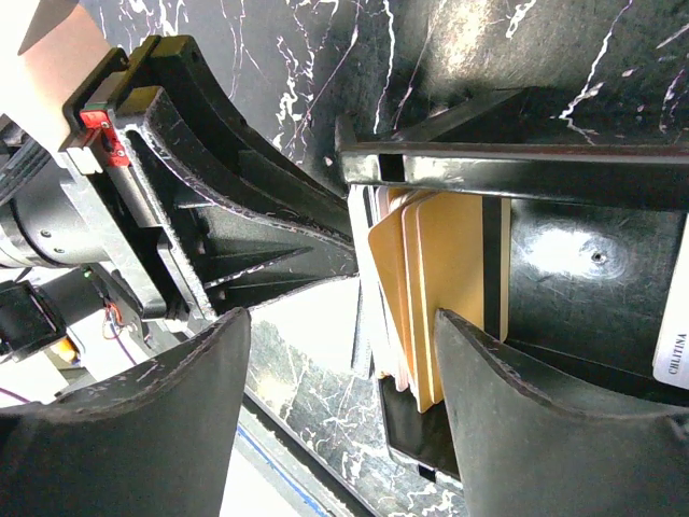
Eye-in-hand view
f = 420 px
<question>Judging by the photo, is the white printed card at x=673, y=334 left of the gripper fingertips or right of them?
a. left
b. right</question>
<answer>b</answer>
<question>Which horizontal direction does the deeper black tray at x=517, y=172 take toward the white printed card at x=673, y=334 in this image, right or left?
a. right
b. left</question>
<answer>a</answer>
<question>To end up at the deeper black tray at x=517, y=172, does the white printed card at x=673, y=334 have to move farther from the camera or closer to it?
a. farther
b. closer</question>
<answer>b</answer>
<question>Moving the white printed card at x=673, y=334 toward the deeper black tray at x=517, y=172: up or down, as seen in the picture?
a. down
b. up</question>
<answer>b</answer>
